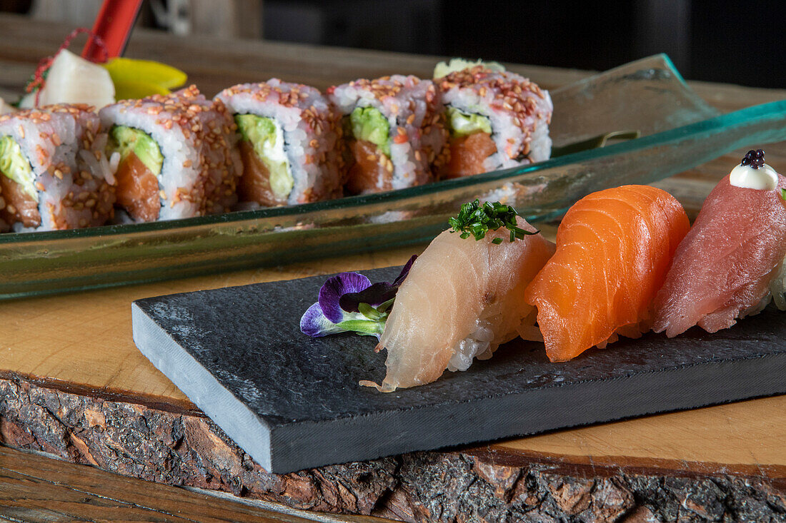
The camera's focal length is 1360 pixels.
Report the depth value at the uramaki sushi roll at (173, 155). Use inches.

About 16 in from the camera.

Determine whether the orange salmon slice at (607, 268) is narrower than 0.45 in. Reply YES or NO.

NO

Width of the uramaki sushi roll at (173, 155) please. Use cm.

Around 4 cm, I'd say.

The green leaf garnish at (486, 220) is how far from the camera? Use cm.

It's about 31 cm away.

